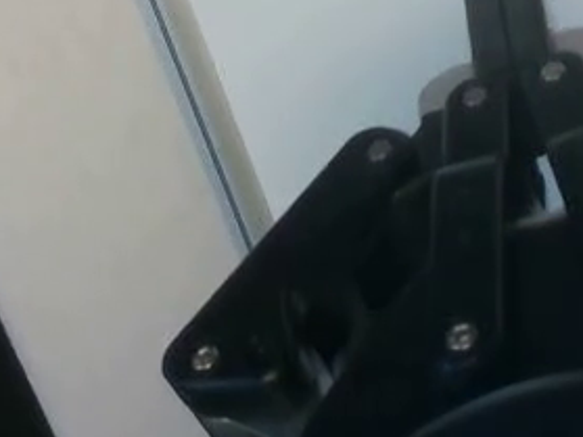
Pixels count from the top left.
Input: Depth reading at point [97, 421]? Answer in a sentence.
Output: Point [97, 421] sits about 507 millimeters away.
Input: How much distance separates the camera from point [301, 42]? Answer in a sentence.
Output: It's about 384 millimeters away.
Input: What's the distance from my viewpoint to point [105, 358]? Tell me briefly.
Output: 489 millimeters.
